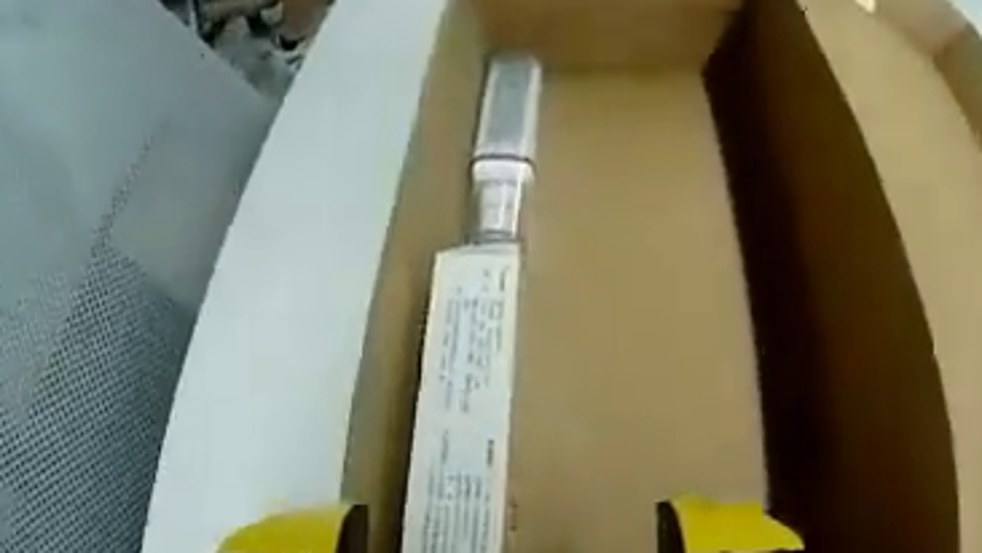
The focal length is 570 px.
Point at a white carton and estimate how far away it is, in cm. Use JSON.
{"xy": [460, 449], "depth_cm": 15.0}
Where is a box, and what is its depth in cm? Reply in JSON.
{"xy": [816, 296], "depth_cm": 19.2}
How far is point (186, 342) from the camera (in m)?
0.281
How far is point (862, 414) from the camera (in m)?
0.151
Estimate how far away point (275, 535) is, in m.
0.091
